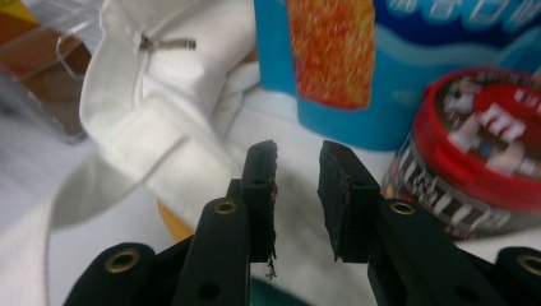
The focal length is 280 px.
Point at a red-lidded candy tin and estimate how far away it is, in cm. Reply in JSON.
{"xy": [479, 147], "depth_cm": 9.7}
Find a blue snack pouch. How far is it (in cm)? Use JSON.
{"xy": [394, 58], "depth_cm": 13.7}
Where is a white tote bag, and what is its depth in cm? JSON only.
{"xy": [147, 115], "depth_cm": 13.4}
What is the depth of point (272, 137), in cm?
20.4
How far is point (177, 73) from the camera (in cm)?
16.8
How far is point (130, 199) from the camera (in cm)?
18.0
